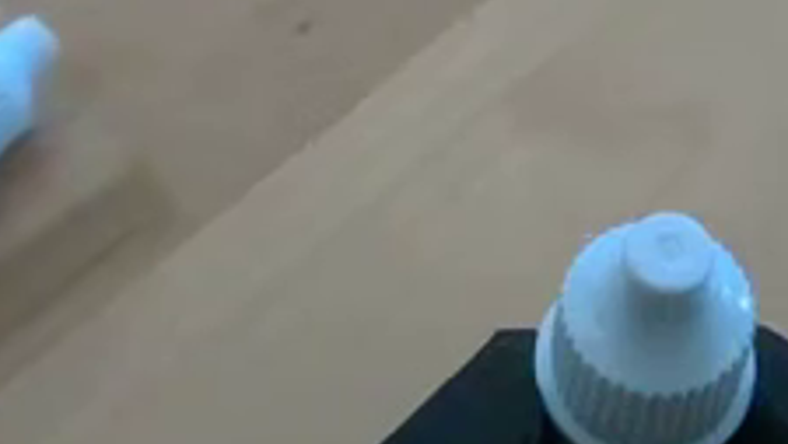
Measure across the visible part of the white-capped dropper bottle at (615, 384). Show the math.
Physical size ≈ 1.7 cm
Edge pixels: (537, 384), (751, 384)
Size in the image = 751 - 537 = 214 px
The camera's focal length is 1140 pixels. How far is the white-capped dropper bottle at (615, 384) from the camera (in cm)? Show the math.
Distance = focal length × physical size / size in the image = 1140 × 1.7 / 214 = 9.1 cm
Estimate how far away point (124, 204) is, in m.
0.141
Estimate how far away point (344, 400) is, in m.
0.129
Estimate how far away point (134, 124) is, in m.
0.146
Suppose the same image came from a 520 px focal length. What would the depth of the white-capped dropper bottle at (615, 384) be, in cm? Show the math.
Distance = focal length × physical size / size in the image = 520 × 1.7 / 214 = 4.1 cm
